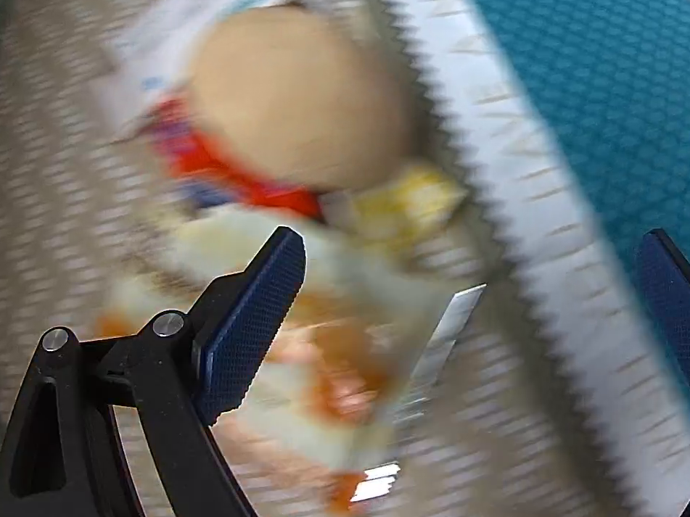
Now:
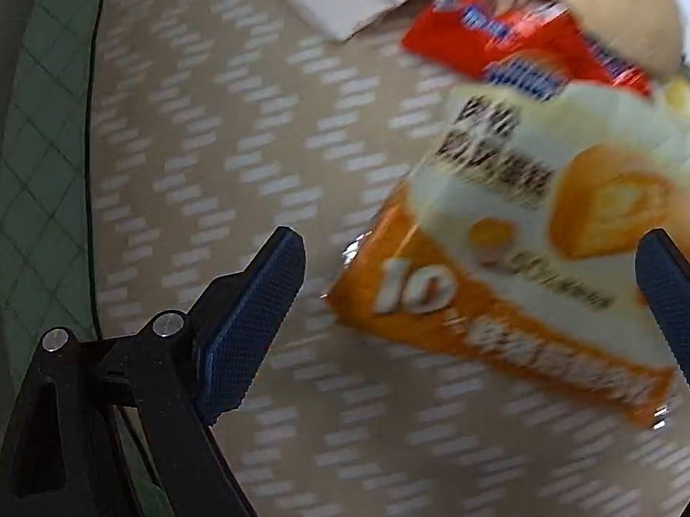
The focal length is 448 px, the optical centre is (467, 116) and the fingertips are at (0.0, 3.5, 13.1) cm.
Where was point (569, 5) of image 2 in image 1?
[214, 129]
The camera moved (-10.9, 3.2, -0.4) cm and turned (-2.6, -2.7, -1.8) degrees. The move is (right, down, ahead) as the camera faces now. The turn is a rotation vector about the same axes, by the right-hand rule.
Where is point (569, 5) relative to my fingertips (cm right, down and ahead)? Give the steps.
In image 1: (214, 129)
Lens distortion: too large to triangulate
Depth ~ 13.9 cm
Right of the camera ~ 3.3 cm
Down from the camera ~ -3.6 cm
Offset = (right, down, depth) - fingertips = (3.3, -3.6, 13.9) - (0.0, 3.5, 13.1) = (3.3, -7.1, 0.8) cm
Between the fingers? no
